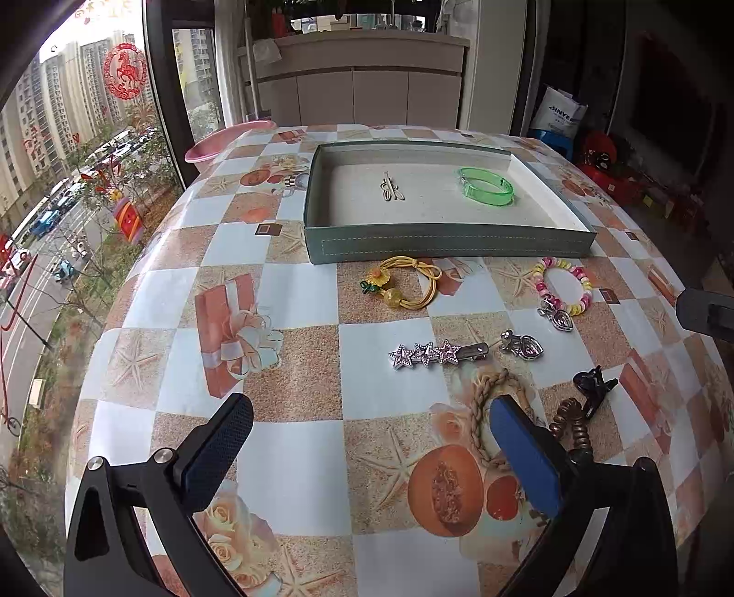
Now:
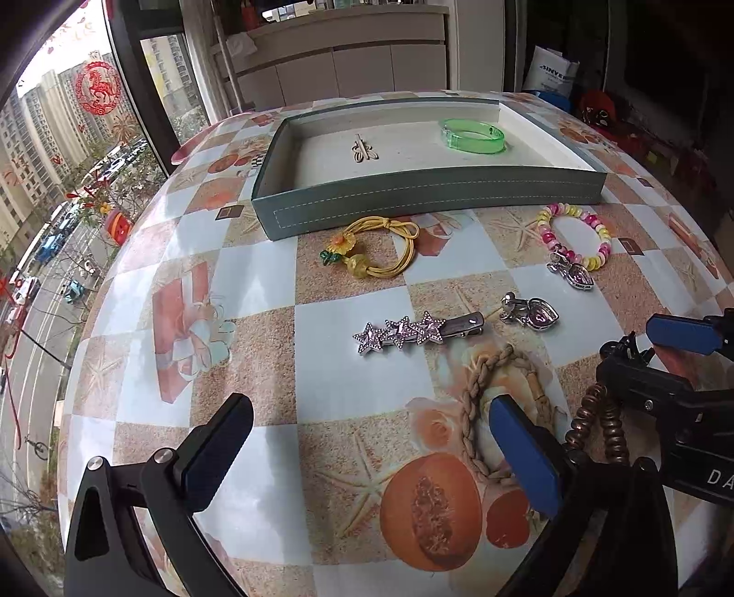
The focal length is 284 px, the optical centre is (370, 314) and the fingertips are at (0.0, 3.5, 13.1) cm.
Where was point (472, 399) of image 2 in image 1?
[478, 405]
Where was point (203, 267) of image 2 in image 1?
[247, 279]
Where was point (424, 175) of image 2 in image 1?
[446, 227]
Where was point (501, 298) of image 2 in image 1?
[500, 333]
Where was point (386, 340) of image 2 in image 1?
[415, 358]
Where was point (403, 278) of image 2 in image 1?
[427, 311]
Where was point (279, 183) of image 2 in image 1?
[318, 211]
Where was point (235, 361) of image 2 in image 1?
[285, 365]
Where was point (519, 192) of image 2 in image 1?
[520, 246]
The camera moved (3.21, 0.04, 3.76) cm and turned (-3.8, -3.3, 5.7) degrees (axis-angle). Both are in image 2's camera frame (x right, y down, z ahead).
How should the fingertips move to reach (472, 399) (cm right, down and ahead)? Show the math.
Same point in image 1: (478, 405)
Lens distortion: too large to triangulate
Depth by eye ≈ 11.3 cm
Right of the camera ≈ 4.4 cm
Down from the camera ≈ 3.7 cm
From the fingertips = (right, down, depth) - fingertips = (4.4, 3.7, 11.3) - (0.0, 3.5, 13.1) = (4.4, 0.2, -1.8) cm
If I closed now, would that point be between the fingertips? maybe
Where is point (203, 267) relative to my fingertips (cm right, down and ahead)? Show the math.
Same point in image 1: (247, 279)
Lens distortion: too large to triangulate
Depth by eye ≈ 18.1 cm
Right of the camera ≈ -12.3 cm
Down from the camera ≈ -3.4 cm
From the fingertips = (right, down, depth) - fingertips = (-12.3, -3.4, 18.1) - (0.0, 3.5, 13.1) = (-12.3, -6.9, 5.0) cm
If I closed now, would that point be between the fingertips? no
